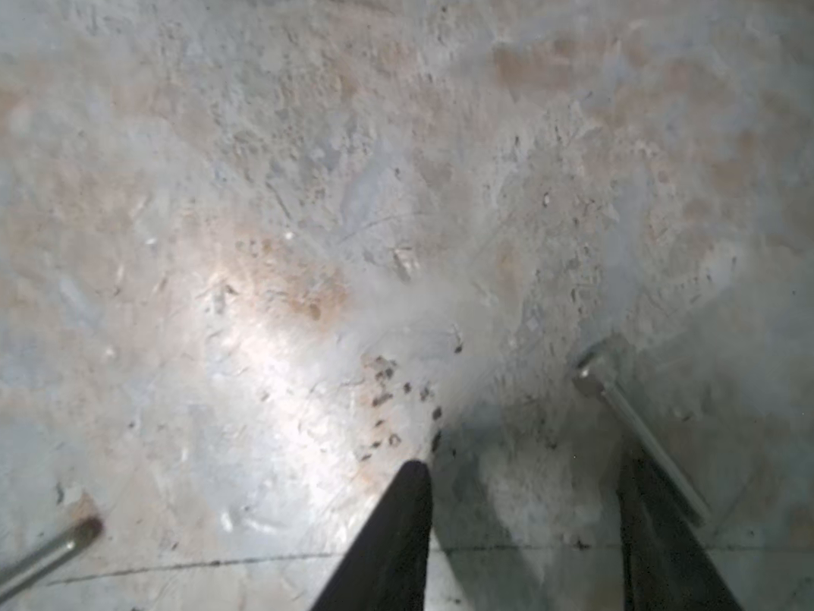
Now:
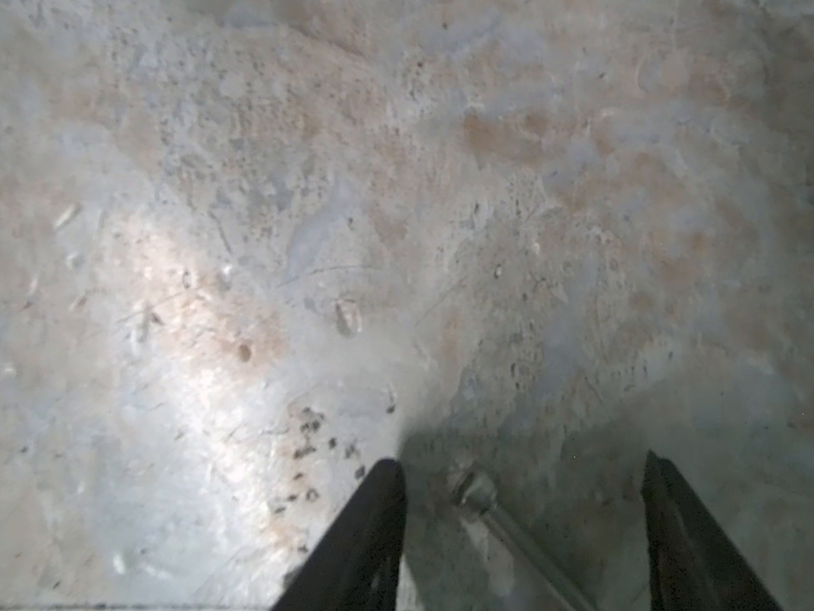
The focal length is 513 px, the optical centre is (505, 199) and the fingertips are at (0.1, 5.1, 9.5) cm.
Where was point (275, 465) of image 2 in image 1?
[356, 415]
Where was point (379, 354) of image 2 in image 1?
[440, 297]
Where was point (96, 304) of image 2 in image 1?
[176, 283]
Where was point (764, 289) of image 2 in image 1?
out of view
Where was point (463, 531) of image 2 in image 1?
[545, 461]
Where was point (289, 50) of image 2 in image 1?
[319, 17]
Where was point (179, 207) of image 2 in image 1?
[238, 182]
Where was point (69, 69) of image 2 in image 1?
[126, 70]
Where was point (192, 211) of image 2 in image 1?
[250, 184]
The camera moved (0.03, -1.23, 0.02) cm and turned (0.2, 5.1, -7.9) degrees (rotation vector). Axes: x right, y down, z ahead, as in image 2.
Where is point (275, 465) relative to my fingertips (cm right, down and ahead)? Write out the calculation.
Same point in image 1: (356, 415)
Lens distortion: small
Without the rotation = (356, 415) rotated by (-0.2, -5.1, 7.9) degrees = (275, 398)
Shift in y = 398 - 465 = -67 px
Pixels from centre = 398 - 199 = 199 px
Depth = (focal length · move down - pixels from centre · move ahead) / shift = (513 · (-1.23) - 199 · 0.02) / (-67) = (-630.99 - 3.98) / (-67) = -634.97 / (-67) = 9.5 cm
Right of the camera ≈ -4.3 cm
Down from the camera ≈ 4.6 cm
Offset = (right, down, depth) - fingertips = (-4.3, 4.6, 9.5) - (0.1, 5.1, 9.5) = (-4.4, -0.5, 0.0) cm
Between the fingers? maybe
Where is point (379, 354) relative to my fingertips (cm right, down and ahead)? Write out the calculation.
Same point in image 1: (440, 297)
Lens distortion: small
Without the rotation = (440, 297) rotated by (-0.2, -5.1, 7.9) degrees = (380, 287)
Shift in y = 287 - 354 = -67 px
Pixels from centre = 287 - 199 = 88 px
Depth = (focal length · move down - pixels from centre · move ahead) / shift = (513 · (-1.23) - 88 · 0.02) / (-67) = (-630.99 - 1.76) / (-67) = -632.75 / (-67) = 9.4 cm
Right of the camera ≈ -2.3 cm
Down from the camera ≈ 2.7 cm
Offset = (right, down, depth) - fingertips = (-2.3, 2.7, 9.4) - (0.1, 5.1, 9.5) = (-2.4, -2.4, -0.1) cm
Between the fingers? no
